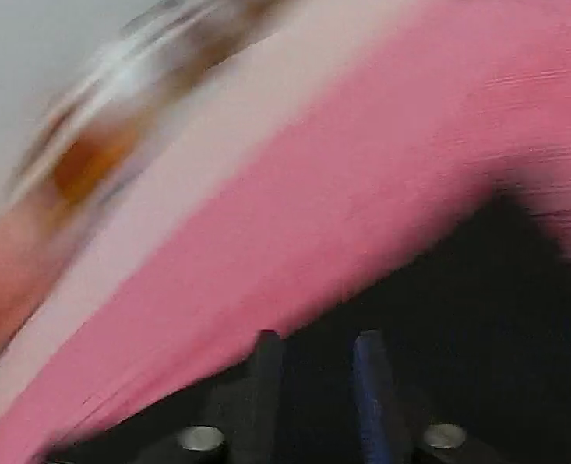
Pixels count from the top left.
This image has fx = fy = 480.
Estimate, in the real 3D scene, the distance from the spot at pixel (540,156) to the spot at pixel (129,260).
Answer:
about 40.1 centimetres
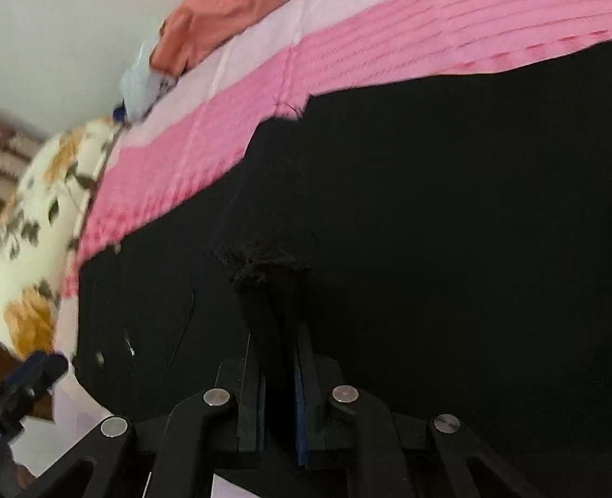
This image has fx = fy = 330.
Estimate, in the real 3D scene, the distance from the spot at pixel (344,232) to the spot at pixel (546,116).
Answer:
about 11.7 centimetres
